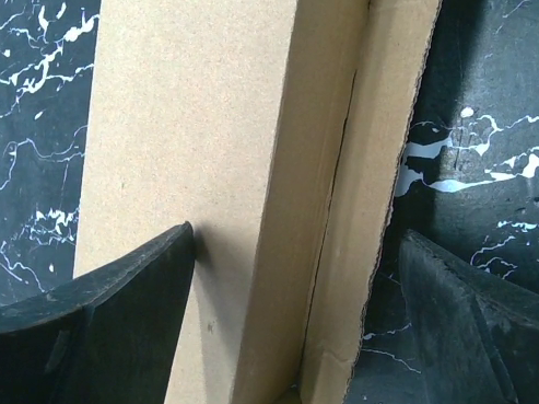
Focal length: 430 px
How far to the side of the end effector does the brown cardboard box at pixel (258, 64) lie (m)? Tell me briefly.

About 0.011 metres left, I think.

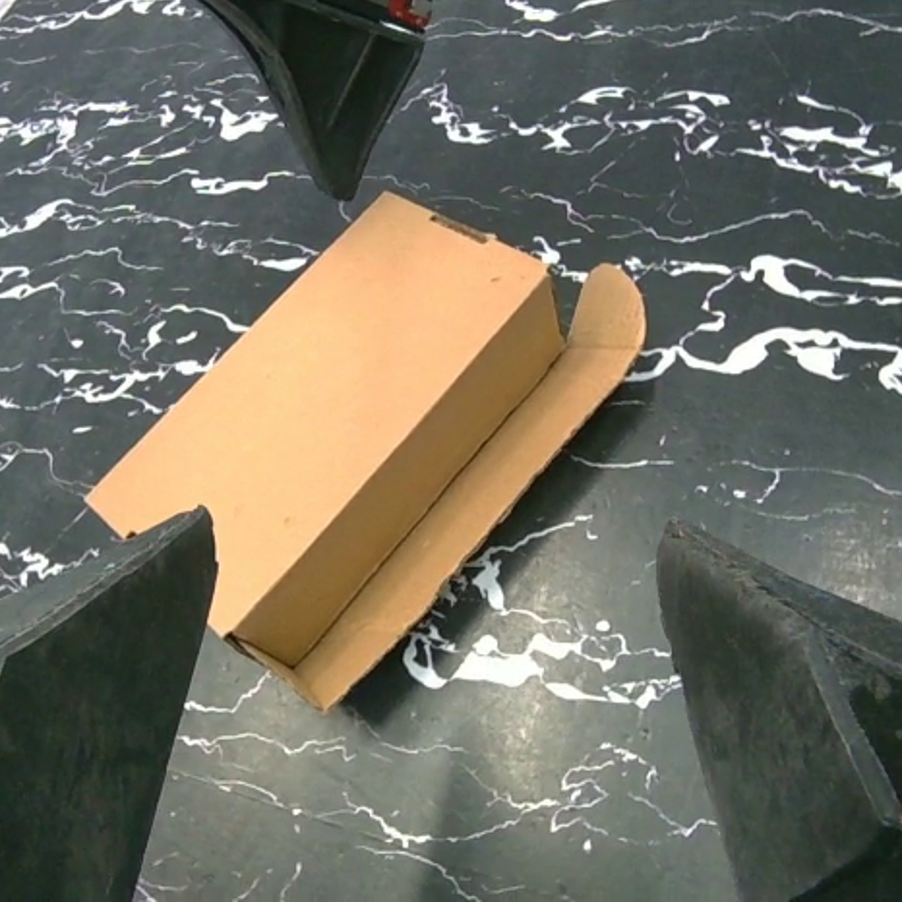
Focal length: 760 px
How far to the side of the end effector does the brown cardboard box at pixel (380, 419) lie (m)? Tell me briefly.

About 0.021 metres left, I think.

